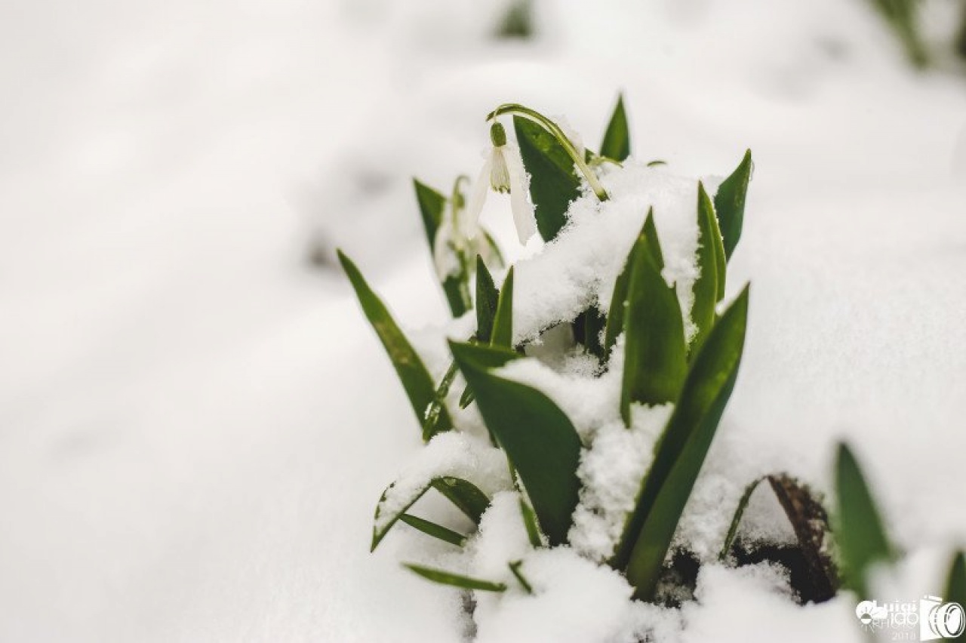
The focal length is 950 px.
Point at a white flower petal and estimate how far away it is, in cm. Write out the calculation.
Pixel: (520, 194)
Edges: (508, 145), (525, 242)
Apparent size = √((525 − 508)² + (242 − 145)²) = 98 px
Real size ≈ 2.1 cm
Depth = focal length × real size ÷ apparent size = 950 × 2.1 ÷ 98 = 20.4 cm
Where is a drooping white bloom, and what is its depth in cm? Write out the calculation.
Pixel: (503, 183)
Edges: (493, 124), (521, 242)
Apparent size = √((521 − 493)² + (242 − 124)²) = 121 px
Real size ≈ 2.5 cm
Depth = focal length × real size ÷ apparent size = 950 × 2.5 ÷ 121 = 19.6 cm
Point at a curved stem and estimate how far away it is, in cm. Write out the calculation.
Pixel: (559, 139)
Edges: (507, 103), (610, 195)
Apparent size = √((610 − 507)² + (195 − 103)²) = 138 px
Real size ≈ 2.9 cm
Depth = focal length × real size ÷ apparent size = 950 × 2.9 ÷ 138 = 20.0 cm
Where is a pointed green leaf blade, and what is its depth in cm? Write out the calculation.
Pixel: (684, 452)
Edges: (635, 594), (745, 290)
Apparent size = √((745 − 635)² + (594 − 290)²) = 323 px
Real size ≈ 5.9 cm
Depth = focal length × real size ÷ apparent size = 950 × 5.9 ÷ 323 = 17.4 cm
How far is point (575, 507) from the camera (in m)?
0.193
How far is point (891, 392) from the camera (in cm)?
20.3
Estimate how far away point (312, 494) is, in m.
0.249
